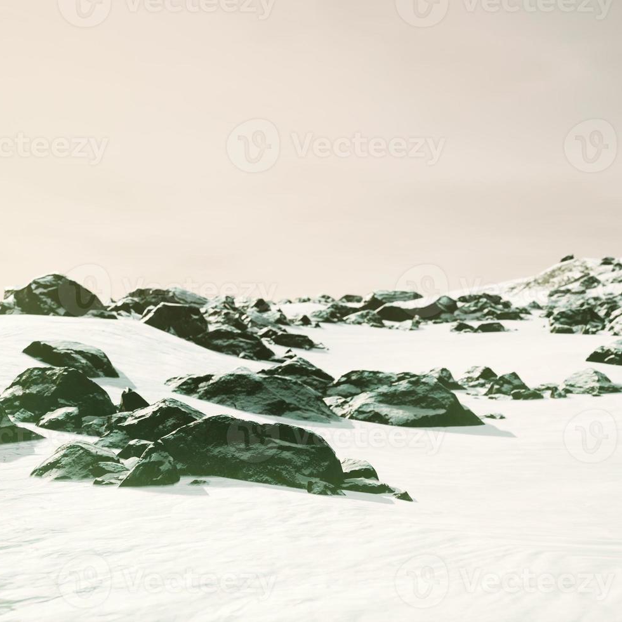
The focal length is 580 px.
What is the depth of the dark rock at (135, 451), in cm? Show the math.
Edge pixels: (117, 455), (152, 443)
Physical size ≈ 40.6 cm
Apparent size = √((152 − 117)² + (455 − 443)²) = 37 px
Distance from the camera = focal length × physical size / apparent size = 580 × 40.6 / 37 = 636.4 cm
